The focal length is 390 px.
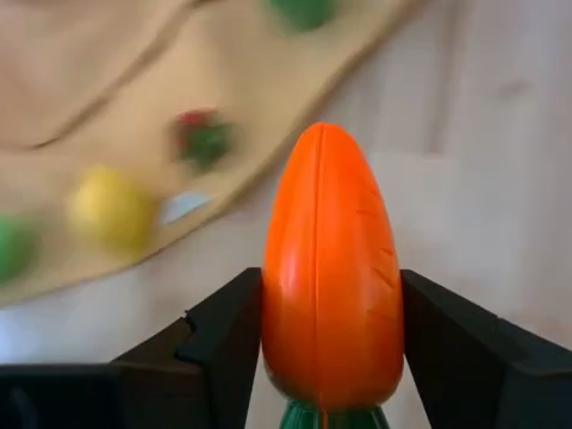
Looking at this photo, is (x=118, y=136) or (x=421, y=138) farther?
(x=118, y=136)

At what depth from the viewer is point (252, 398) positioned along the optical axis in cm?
23.6

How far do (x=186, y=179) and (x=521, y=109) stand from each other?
0.21 metres

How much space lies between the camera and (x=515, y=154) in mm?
219

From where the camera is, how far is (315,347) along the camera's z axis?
0.09 meters

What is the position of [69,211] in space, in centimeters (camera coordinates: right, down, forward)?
(-14.1, -0.2, 25.4)

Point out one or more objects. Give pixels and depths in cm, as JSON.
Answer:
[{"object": "orange toy carrot", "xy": [333, 268], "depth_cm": 8.9}]

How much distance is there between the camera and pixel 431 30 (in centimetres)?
23.7

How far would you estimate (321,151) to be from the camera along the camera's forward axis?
0.10 metres

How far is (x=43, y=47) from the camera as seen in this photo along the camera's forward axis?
27.1 centimetres

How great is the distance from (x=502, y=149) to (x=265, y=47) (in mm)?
160

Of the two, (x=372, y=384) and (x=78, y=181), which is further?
(x=78, y=181)

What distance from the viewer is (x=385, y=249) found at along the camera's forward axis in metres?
0.09

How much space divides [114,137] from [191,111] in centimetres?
7.1

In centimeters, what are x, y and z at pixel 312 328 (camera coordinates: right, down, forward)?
(0.6, 2.6, 8.8)

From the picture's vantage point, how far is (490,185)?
221mm

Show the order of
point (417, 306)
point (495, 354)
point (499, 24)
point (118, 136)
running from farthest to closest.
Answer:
1. point (118, 136)
2. point (499, 24)
3. point (417, 306)
4. point (495, 354)

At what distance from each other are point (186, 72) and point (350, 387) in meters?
0.23
